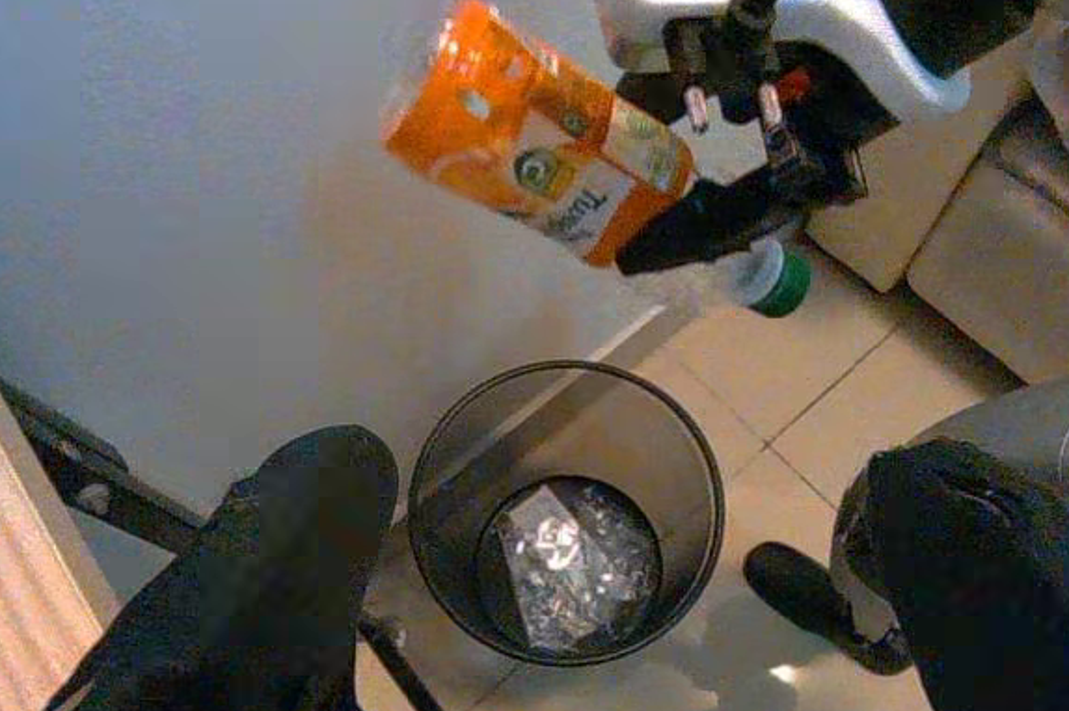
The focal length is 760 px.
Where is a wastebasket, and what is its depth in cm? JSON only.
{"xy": [546, 425], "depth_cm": 78.5}
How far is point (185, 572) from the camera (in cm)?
6.7
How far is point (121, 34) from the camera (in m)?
0.284
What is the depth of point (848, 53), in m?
0.171
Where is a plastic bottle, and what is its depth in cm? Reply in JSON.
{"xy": [501, 123], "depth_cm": 22.1}
